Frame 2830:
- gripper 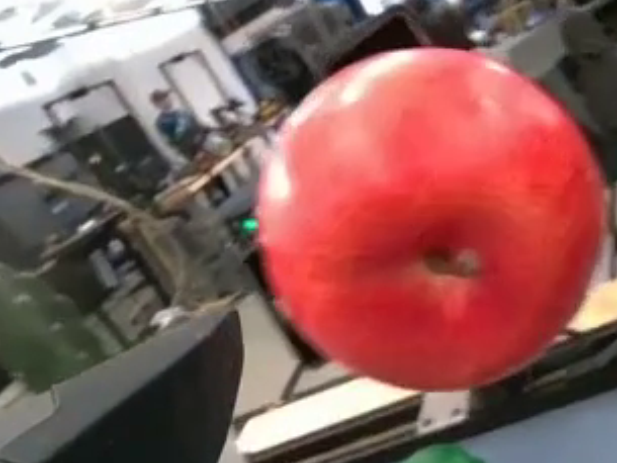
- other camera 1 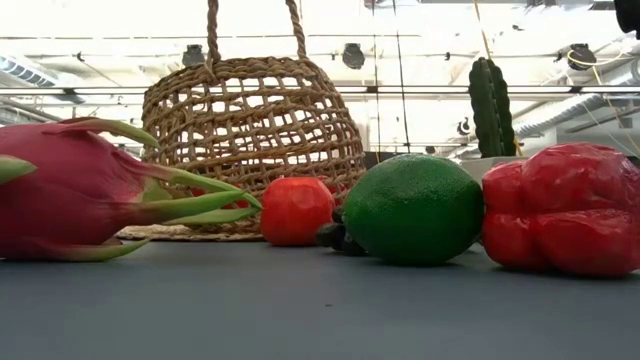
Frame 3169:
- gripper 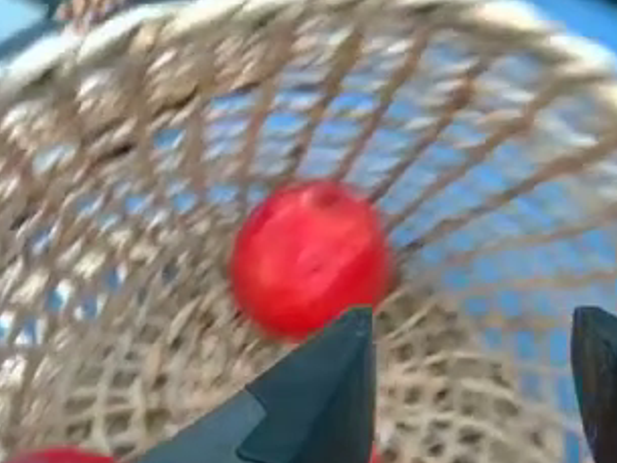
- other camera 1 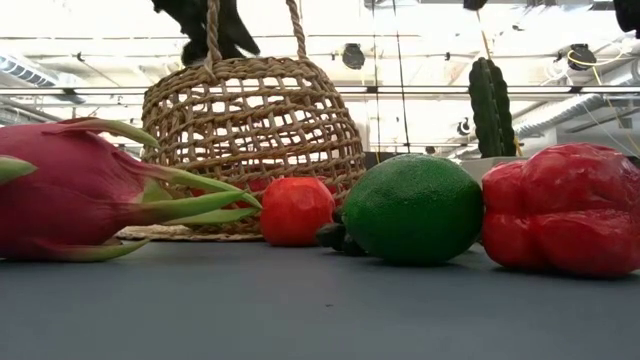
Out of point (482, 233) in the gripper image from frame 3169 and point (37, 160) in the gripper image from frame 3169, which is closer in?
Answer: Point (37, 160) in the gripper image from frame 3169
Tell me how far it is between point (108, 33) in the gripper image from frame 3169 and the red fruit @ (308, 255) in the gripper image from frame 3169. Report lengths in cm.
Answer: ~16 cm
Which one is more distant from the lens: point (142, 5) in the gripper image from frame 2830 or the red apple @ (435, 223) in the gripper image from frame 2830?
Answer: Point (142, 5) in the gripper image from frame 2830
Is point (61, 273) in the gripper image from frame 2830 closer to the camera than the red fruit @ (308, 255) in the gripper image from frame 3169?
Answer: No
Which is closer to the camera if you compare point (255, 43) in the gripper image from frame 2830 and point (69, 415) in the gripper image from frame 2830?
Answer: Point (69, 415) in the gripper image from frame 2830
